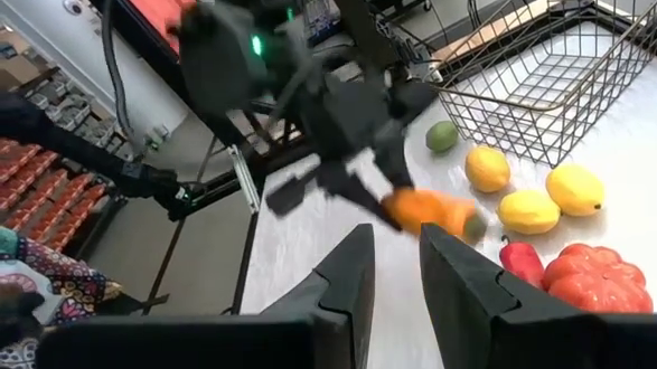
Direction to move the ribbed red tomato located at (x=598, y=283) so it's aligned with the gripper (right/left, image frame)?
left

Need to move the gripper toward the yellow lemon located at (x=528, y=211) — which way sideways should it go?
right

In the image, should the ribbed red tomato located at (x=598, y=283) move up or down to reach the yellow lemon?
up

